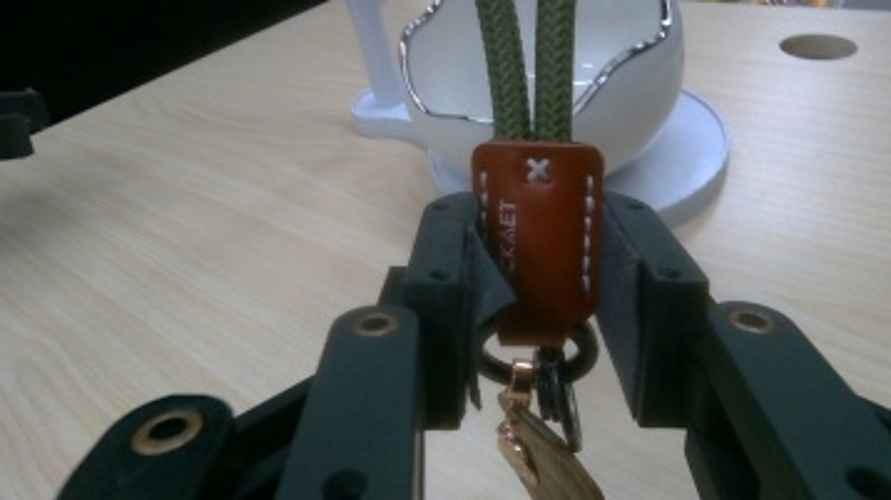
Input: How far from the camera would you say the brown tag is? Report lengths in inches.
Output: 3.1 inches
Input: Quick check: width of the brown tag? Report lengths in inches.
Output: 0.7 inches
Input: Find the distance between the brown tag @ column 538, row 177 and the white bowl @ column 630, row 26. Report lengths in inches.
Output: 8.4 inches
